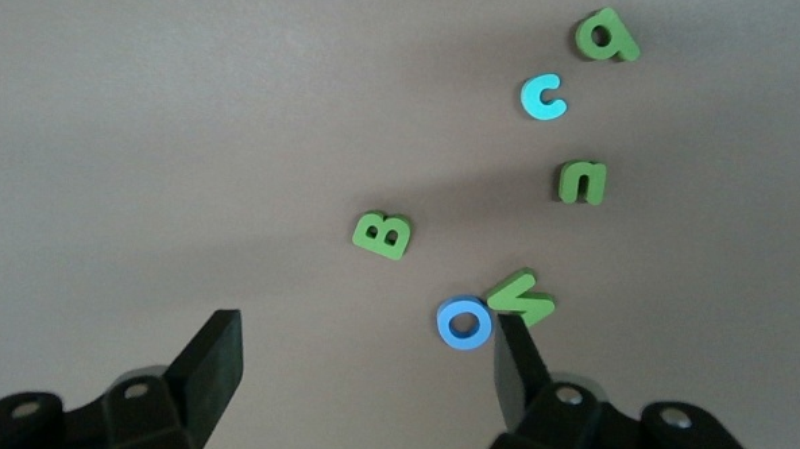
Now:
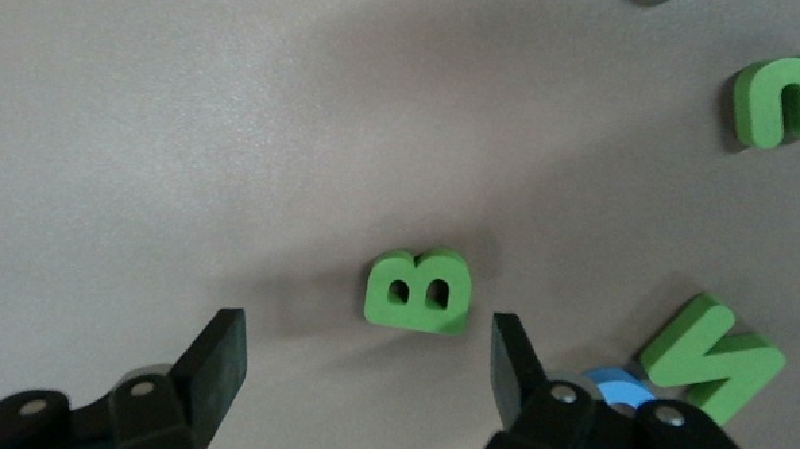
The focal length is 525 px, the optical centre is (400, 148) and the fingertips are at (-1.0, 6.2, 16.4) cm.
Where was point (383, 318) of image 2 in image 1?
[361, 243]
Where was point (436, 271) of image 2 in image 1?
[393, 226]
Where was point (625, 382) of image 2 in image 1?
[476, 303]
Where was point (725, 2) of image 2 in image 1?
[562, 128]
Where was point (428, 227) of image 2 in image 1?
[395, 202]
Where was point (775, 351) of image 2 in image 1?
[550, 302]
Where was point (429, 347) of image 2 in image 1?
[382, 263]
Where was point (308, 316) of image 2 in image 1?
[321, 233]
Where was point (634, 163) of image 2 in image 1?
[506, 195]
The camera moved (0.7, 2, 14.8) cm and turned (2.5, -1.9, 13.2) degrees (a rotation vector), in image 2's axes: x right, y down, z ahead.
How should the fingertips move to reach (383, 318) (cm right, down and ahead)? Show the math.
Match in image 1: (361, 243)
Lens distortion: small
With the camera's turn undone = (361, 243) rotated by (-2.5, 1.9, -13.2) degrees = (404, 271)
Disparity in y = 271 - 318 = -47 px
Pixels from centre = 271 - 148 = 123 px
Depth = (focal length * move down - pixels from centre * move ahead) / disparity = (525 * 2 - 123 * 14.8) / (-47) = (1050 - 1820.4) / (-47) = -770.4 / (-47) = 16.4 cm
Right of the camera = (x - centre x) * depth / focal length = (383 - 400) * 16.4 / 525 = -0.5 cm
Down from the camera = (y - centre y) * depth / focal length = (318 - 148) * 16.4 / 525 = 5.3 cm
From the fingertips = (right, down, depth) - fingertips = (-0.5, 5.3, 16.4) - (-1.0, 6.2, 16.4) = (0.5, -0.9, 0.0) cm
If I closed now, would that point be between the fingertips? yes
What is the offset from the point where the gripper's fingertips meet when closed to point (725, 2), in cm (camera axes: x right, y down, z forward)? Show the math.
Match in image 1: (562, 128)
Lens distortion: small
With the camera's turn undone = (562, 128) rotated by (-2.5, 1.9, -13.2) degrees = (574, 112)
Disparity in x = 574 - 725 = -151 px
Pixels from centre = 574 - 400 = 174 px
Depth = (focal length * move right - pixels from centre * move ahead) / disparity = (525 * 0.7 - 174 * 14.8) / (-151) = (367.5 - 2575.2) / (-151) = -2207.7 / (-151) = 14.6 cm
Right of the camera = (x - centre x) * depth / focal length = (725 - 400) * 14.6 / 525 = 9.0 cm
Down from the camera = (y - centre y) * depth / focal length = (2 - 148) * 14.6 / 525 = -4.1 cm
From the fingertips = (right, down, depth) - fingertips = (9.0, -4.1, 14.6) - (-1.0, 6.2, 16.4) = (10.0, -10.3, -1.8) cm
If I closed now, would that point be between the fingertips? no
